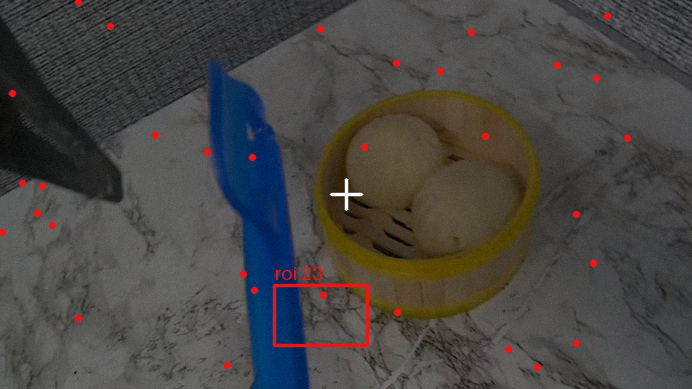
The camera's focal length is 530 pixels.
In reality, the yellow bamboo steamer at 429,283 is 16 cm wide.
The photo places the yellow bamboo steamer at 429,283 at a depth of 36 cm.
